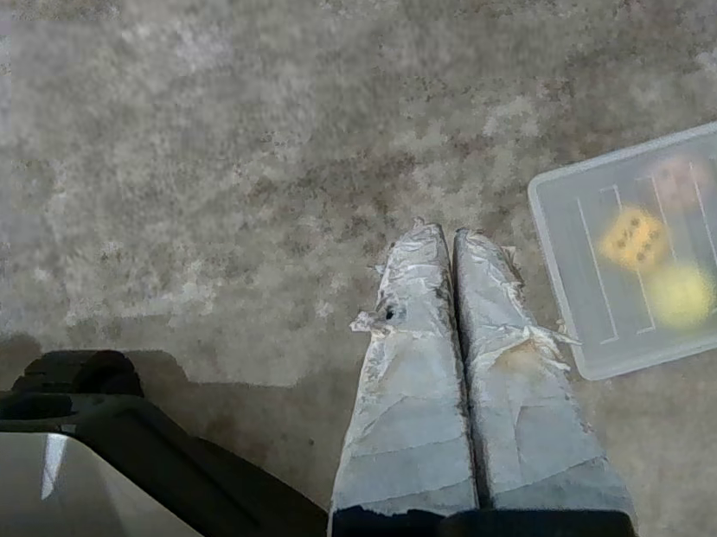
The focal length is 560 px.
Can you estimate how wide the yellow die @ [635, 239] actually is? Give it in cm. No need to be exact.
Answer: 5cm.
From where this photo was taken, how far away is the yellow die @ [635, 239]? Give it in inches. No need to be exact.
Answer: 20in.
